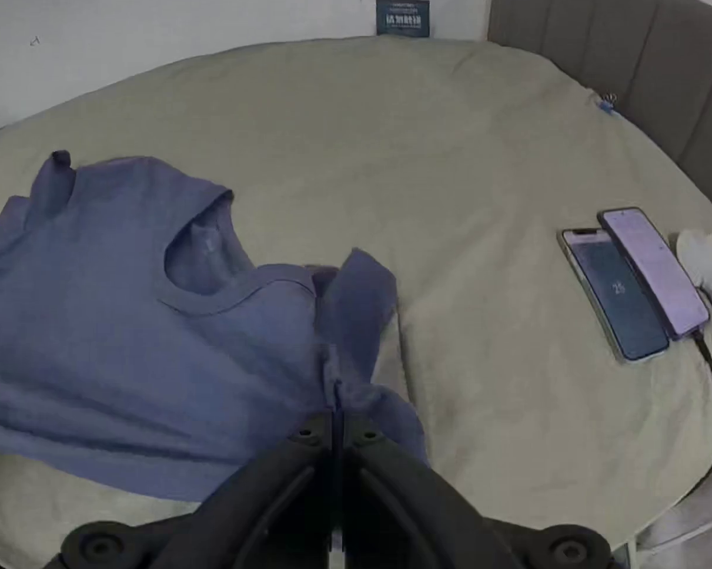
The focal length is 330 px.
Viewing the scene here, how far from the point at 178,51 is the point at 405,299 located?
3.616ft

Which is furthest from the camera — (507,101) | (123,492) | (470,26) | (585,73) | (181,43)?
(470,26)

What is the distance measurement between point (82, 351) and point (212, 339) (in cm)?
12.2

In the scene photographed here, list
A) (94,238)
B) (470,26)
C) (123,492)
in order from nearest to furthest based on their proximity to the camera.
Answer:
(123,492) → (94,238) → (470,26)

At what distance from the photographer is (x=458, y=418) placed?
0.19 metres

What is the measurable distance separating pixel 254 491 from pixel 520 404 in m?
0.19

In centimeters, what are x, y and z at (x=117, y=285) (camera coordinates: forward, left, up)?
(23.5, 20.0, -0.2)

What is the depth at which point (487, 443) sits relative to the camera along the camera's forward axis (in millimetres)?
184

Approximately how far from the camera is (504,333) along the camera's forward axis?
0.753ft

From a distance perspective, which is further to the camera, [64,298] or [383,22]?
[383,22]

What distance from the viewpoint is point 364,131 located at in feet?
1.28

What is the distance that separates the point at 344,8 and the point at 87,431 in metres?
1.16

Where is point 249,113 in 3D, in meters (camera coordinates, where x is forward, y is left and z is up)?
(0.444, 0.159, 0.259)

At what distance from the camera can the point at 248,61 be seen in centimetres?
66.4

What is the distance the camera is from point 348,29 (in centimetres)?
85.3

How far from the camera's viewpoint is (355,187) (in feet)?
1.05

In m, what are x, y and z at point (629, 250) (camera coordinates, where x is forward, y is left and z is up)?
(0.272, -0.285, 0.032)

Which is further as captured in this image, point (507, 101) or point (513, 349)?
point (507, 101)

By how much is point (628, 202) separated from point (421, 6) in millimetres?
944

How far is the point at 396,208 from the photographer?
30.3 cm

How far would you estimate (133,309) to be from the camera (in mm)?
222

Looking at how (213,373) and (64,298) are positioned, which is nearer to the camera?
(213,373)

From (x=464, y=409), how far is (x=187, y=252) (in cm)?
24.8
